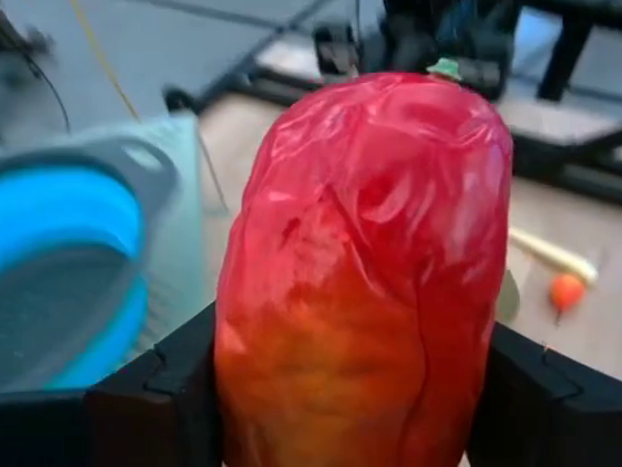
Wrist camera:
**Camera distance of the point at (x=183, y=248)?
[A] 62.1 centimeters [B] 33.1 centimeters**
B

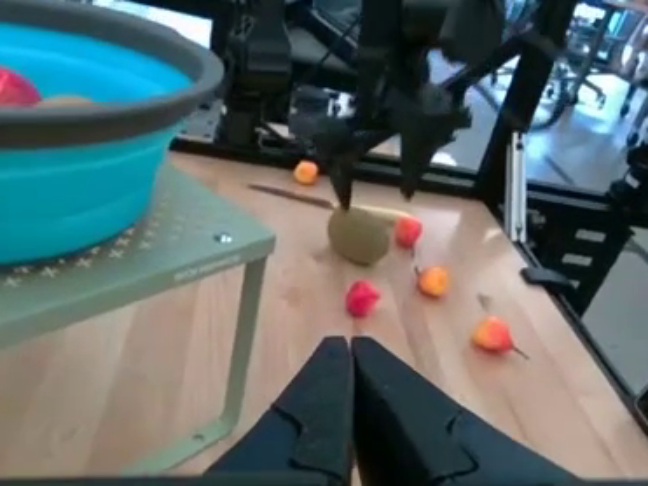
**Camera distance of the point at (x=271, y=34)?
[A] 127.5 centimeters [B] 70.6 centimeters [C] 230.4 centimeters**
B

